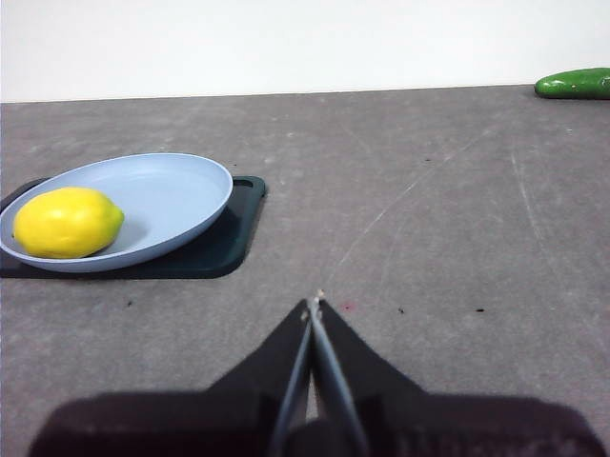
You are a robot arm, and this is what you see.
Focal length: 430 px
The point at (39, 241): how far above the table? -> 1.6 inches
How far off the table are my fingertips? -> 4.8 inches
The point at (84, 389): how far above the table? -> 0.0 inches
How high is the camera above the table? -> 8.4 inches
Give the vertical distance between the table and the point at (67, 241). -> 1.5 inches
